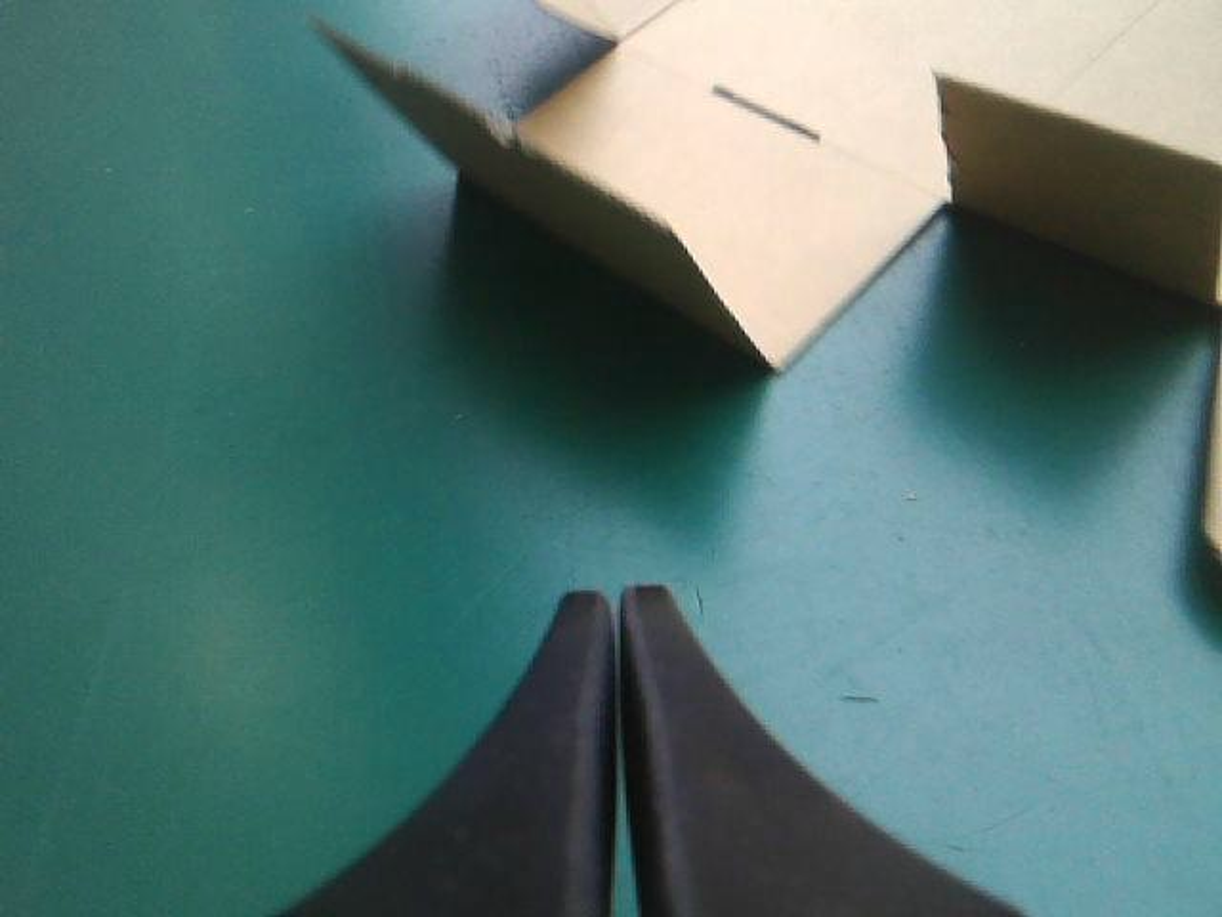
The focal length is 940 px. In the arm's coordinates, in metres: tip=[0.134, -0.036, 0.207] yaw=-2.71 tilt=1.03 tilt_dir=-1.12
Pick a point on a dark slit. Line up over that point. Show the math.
Dark slit: pixel (764, 109)
Going straight down, the gripper lands at: (639, 902)
Error right in the image ≈ 0.069 m
Error up in the image ≈ 0.308 m
Image right, in the arm's axes = (cos(yaw), sin(yaw)) = (cos(-2.71), sin(-2.71)) = (-0.908, -0.418)
Image up, in the arm's axes = (-sin(yaw), cos(yaw)) = (0.418, -0.908)
Move = error right × image right + error up × image up = 0.069 × (-0.908, -0.418) + 0.308 × (0.418, -0.908) = (0.066, -0.309) m
Goal = tip + move = (0.134, -0.036) + (0.066, -0.309) = (0.200, -0.345) m
Length of the move = √(0.066² + (-0.309)²) = 0.316 m
Lined up already (within 0.02 m)? 0.316 ≥ 0.02, so no
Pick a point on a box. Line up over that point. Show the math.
Box: pixel (764, 172)
Going straight down, the gripper lands at: (639, 902)
Error right in the image ≈ 0.064 m
Error up in the image ≈ 0.267 m
Image right, in the arm's axes = (cos(yaw), sin(yaw)) = (cos(-2.71), sin(-2.71)) = (-0.908, -0.418)
Image up, in the arm's axes = (-sin(yaw), cos(yaw)) = (0.418, -0.908)
Move = error right × image right + error up × image up = 0.064 × (-0.908, -0.418) + 0.267 × (0.418, -0.908) = (0.053, -0.269) m
Goal = tip + move = (0.134, -0.036) + (0.053, -0.269) = (0.187, -0.305) m
Length of the move = √(0.053² + (-0.269)²) = 0.274 m
Lined up already (within 0.02 m)? 0.274 ≥ 0.02, so no
